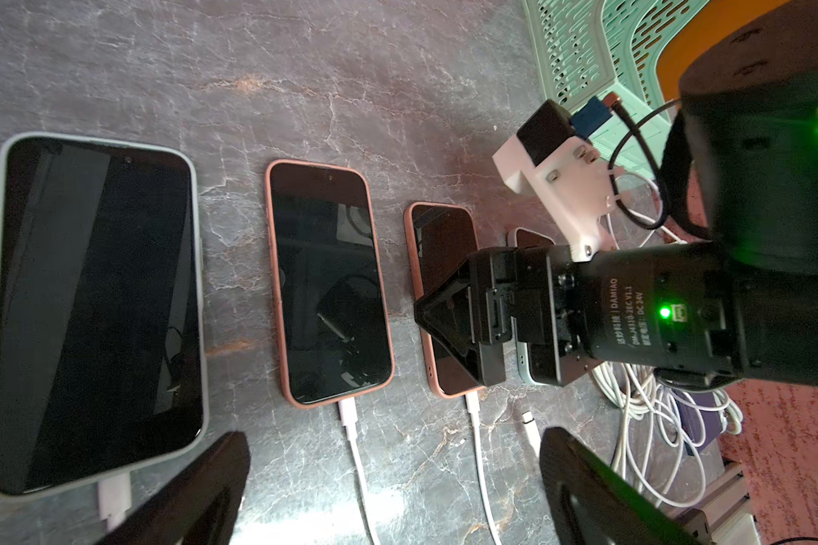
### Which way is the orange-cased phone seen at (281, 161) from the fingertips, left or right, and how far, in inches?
Just about 3 in left.

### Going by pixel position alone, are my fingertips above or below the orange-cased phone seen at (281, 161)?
The fingertips appear below the orange-cased phone seen at (281, 161) in the picture.

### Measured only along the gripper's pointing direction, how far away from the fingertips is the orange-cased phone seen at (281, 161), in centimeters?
Approximately 15 cm.

